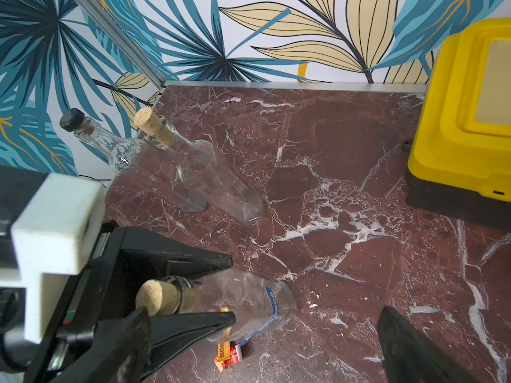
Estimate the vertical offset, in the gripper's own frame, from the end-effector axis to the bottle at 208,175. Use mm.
down 29
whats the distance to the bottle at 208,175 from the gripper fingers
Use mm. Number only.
221
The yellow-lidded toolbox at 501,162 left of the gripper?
no
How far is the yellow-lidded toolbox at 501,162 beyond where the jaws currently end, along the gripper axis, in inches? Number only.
5.0
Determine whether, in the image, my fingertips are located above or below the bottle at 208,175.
below
